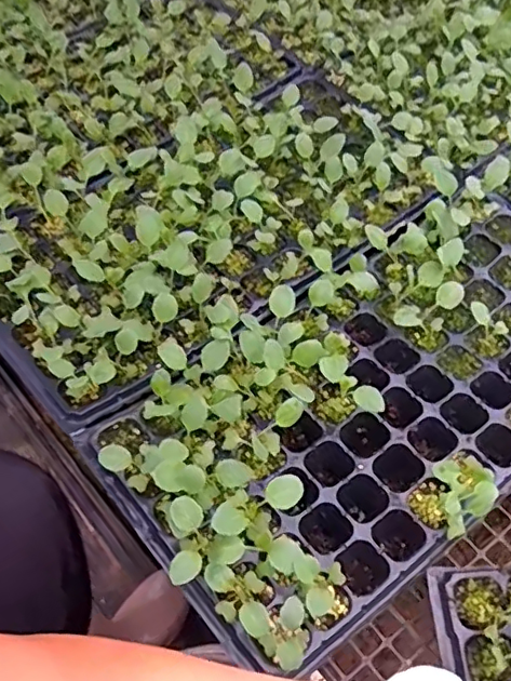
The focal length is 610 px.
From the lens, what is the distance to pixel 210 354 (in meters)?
0.543

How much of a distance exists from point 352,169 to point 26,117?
38.1 cm

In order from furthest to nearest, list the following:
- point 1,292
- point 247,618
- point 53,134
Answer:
point 53,134
point 1,292
point 247,618

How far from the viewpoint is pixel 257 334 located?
1.809 feet

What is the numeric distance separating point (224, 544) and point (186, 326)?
0.237 metres

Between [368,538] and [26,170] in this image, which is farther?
[26,170]

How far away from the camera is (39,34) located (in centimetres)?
84.9

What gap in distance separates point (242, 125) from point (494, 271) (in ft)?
1.131

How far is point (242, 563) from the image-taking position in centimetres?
46.3

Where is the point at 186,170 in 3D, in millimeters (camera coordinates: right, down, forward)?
(-74, -181, 696)

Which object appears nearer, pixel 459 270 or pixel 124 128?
pixel 459 270

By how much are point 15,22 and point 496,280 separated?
2.307ft

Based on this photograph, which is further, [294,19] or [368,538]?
[294,19]

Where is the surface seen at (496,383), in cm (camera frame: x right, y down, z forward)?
(23.0, 4.2, 56.9)

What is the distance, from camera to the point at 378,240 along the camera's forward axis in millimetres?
648

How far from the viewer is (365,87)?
0.785 metres

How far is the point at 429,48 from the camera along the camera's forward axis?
87.0 cm

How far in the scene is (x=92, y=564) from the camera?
861 mm

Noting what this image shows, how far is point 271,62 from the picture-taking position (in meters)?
0.848

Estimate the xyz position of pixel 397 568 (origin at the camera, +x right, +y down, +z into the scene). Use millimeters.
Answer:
(114, 183, 464)

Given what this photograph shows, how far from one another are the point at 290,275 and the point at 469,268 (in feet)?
0.637

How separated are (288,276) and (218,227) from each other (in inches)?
3.80

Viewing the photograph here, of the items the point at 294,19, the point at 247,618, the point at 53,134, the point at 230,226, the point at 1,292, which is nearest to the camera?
the point at 247,618
